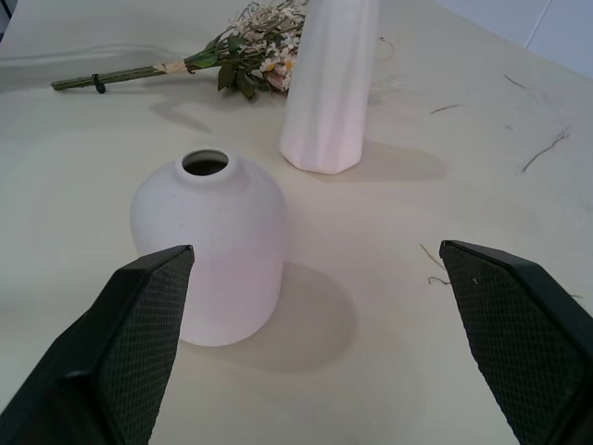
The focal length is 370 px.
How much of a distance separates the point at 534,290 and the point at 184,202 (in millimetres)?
131

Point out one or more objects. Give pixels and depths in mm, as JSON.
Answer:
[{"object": "short vase", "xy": [212, 250], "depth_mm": 158}]

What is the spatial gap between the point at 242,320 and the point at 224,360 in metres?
0.034

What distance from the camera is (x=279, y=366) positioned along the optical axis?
0.201 metres

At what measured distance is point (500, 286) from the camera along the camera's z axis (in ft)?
0.246

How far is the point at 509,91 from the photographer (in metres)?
0.502

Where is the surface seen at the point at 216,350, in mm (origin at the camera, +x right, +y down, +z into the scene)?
(-41, 72, 203)

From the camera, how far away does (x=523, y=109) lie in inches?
18.45

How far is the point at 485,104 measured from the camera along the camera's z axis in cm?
46.9

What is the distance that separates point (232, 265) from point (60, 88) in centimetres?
35.1

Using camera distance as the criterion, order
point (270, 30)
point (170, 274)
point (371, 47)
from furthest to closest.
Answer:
1. point (270, 30)
2. point (371, 47)
3. point (170, 274)

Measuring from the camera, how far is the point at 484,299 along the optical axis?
81 mm

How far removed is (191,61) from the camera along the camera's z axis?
38.2 centimetres

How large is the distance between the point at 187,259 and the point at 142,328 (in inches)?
1.28

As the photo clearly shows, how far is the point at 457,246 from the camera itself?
9.4 cm

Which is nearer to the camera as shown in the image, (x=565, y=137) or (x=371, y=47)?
(x=371, y=47)

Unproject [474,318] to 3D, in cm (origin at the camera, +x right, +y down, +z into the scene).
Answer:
(4.3, 2.3, 8.5)
